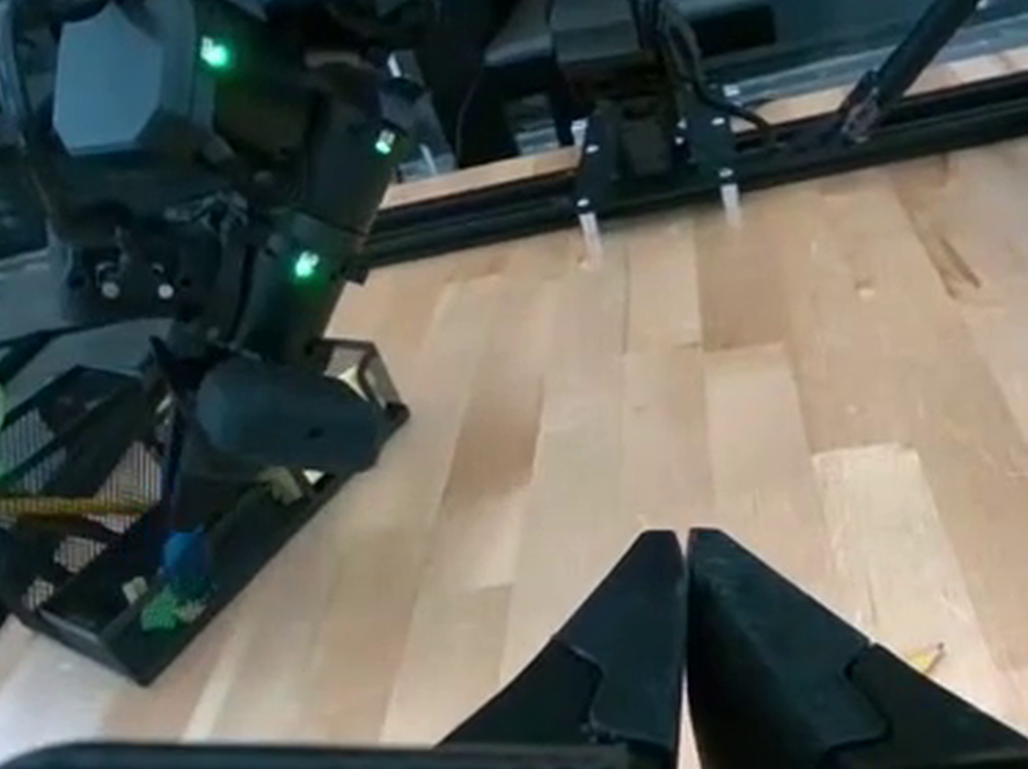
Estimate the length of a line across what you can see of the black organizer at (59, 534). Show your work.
True size: about 13.2 cm
Edge pixels: (30, 402), (232, 596)
Size in pixels = sqrt((232 - 30)^2 + (596 - 402)^2) = 280 px
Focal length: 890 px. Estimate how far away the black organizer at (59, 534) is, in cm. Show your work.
Distance from the camera = focal length * true size / size in pixels = 890 * 13.2 / 280 = 42.0 cm
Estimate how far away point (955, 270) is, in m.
0.517
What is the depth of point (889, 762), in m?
0.055
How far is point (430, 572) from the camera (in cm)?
42.3
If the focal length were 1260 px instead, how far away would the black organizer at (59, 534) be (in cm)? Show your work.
Distance from the camera = focal length * true size / size in pixels = 1260 * 13.2 / 280 = 59.4 cm
